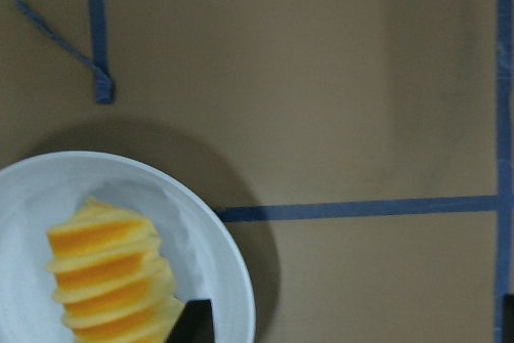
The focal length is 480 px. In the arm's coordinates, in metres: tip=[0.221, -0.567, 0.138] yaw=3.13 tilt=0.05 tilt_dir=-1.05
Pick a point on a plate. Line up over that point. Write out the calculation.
Plate: at (36, 193)
Going straight down, the gripper lands at: (345, 212)
Gap right in the picture: about -0.192 m
Gap up in the picture: about 0.019 m
Picture right, in the arm's axes = (cos(yaw), sin(yaw)) = (cos(3.13), sin(3.13)) = (-1.000, 0.012)
Picture up, in the arm's axes = (-sin(yaw), cos(yaw)) = (-0.012, -1.000)
Move = gap right * picture right + gap up * picture up = -0.192 * (-1.000, 0.012) + 0.019 * (-0.012, -1.000) = (0.192, -0.021) m
Target = tip + move = (0.221, -0.567) + (0.192, -0.021) = (0.413, -0.588) m
Distance to move = sqrt(0.192^2 + (-0.021)^2) = 0.193 m
Lined up before moving (within 0.02 m)? 0.193 >= 0.02, so no
